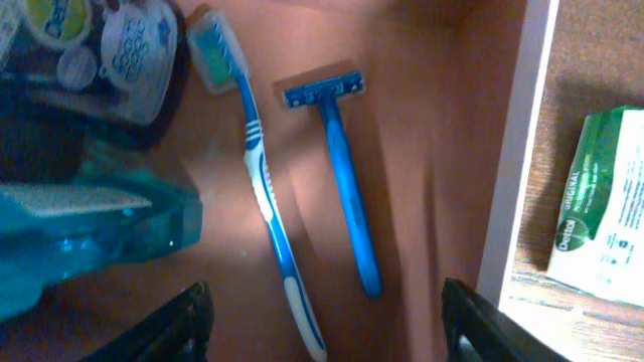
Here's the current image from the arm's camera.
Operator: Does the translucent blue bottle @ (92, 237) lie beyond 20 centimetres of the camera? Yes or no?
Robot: No.
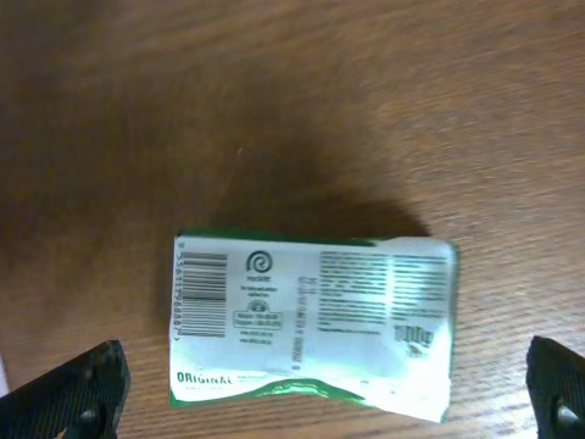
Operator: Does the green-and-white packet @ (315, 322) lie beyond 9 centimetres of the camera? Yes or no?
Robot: Yes.
